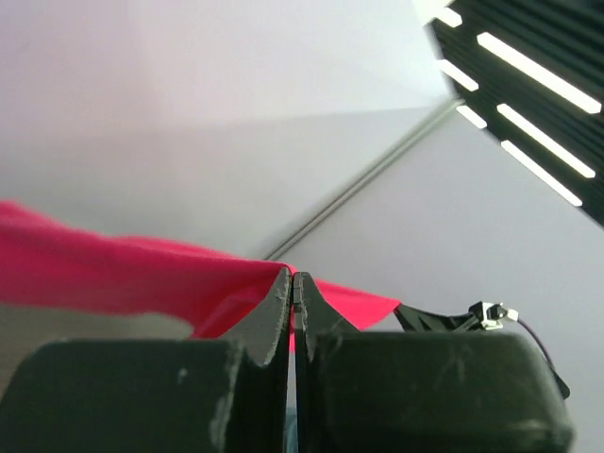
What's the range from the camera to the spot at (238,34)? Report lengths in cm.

Roughly 62.5 centimeters.

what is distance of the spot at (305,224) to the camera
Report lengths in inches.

Roughly 45.2 inches.

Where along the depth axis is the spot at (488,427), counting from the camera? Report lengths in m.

Roughly 0.029 meters.

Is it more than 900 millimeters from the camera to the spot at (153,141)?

No.

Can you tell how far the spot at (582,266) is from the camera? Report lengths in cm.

Roughly 73.4 centimeters.

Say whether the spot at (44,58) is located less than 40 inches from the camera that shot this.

Yes.

